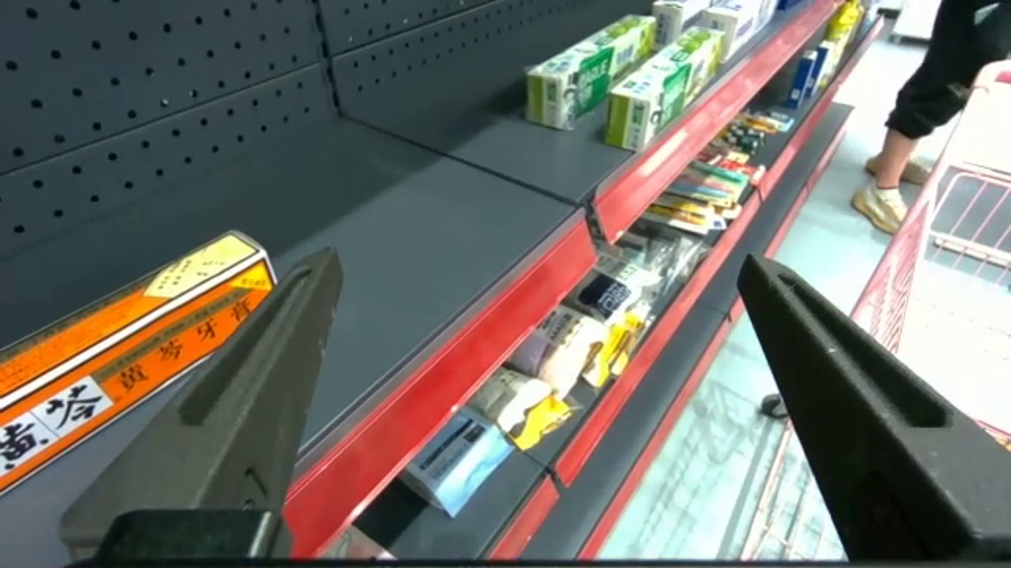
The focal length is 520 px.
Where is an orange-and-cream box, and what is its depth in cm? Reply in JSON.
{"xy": [117, 355], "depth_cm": 26.4}
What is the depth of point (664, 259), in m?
0.94
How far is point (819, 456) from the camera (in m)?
0.10
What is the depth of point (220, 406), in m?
0.09
